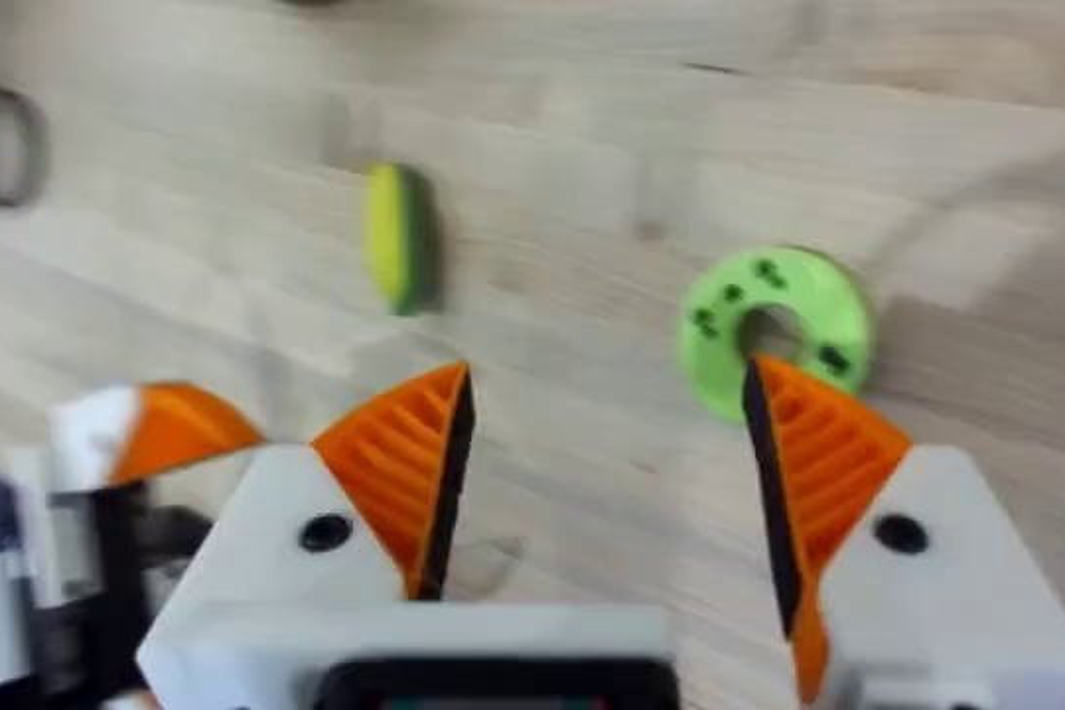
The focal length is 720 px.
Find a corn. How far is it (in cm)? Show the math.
Position in the image: (395, 233)
Opposite edges: (398, 167), (407, 315)
Apparent size = sqrt((407 - 398)**2 + (315 - 167)**2) = 148 px
Real size ~ 8.8 cm
Distance from the camera = focal length * real size / apparent size = 720 * 8.8 / 148 = 42.8 cm
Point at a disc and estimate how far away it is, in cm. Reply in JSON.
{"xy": [776, 324], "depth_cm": 35.5}
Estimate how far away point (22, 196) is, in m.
0.630
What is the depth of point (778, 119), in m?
0.346
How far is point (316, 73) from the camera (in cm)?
47.4
